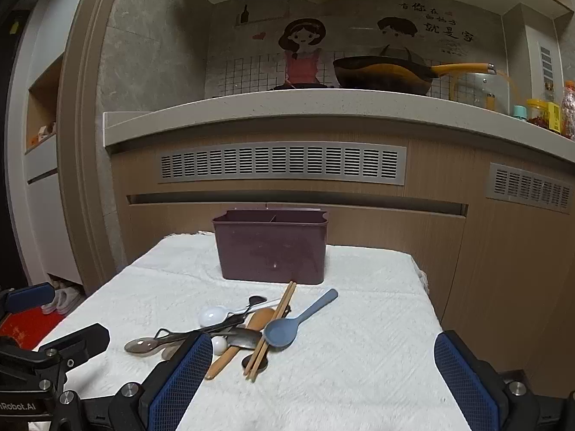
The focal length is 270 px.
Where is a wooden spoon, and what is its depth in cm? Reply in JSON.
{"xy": [221, 361], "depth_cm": 26.6}
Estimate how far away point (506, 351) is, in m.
0.657
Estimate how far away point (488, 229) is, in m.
0.521
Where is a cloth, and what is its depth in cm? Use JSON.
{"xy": [352, 413], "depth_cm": 21.6}
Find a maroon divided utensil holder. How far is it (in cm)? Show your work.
Location: (261, 244)
Opposite edges: (216, 244), (325, 247)
Apparent span = sqrt((325 - 216)^2 + (247 - 244)^2) = 109 px
True span: about 17.9 cm
Depth = focal length * true span / apparent span = 270 * 17.9 / 109 = 44.3 cm
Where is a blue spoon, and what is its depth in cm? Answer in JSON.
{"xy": [280, 332], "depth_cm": 30.9}
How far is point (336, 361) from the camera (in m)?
0.283
